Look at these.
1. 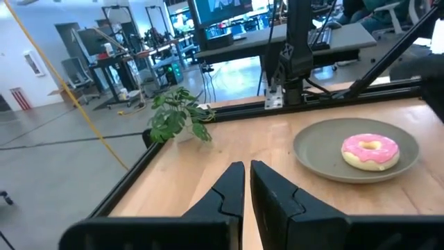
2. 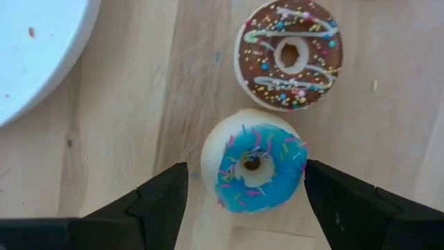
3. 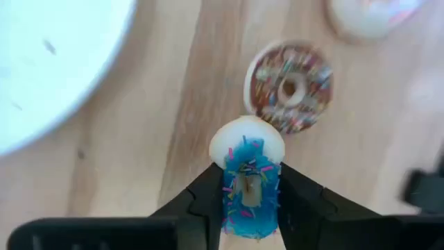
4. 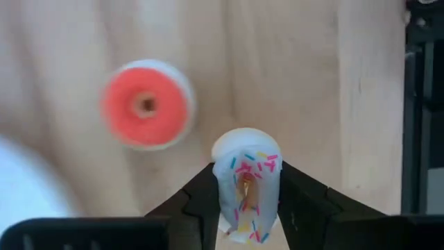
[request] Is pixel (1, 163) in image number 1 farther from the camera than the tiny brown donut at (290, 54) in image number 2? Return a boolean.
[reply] True
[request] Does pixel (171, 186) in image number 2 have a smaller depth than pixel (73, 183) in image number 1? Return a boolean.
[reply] True
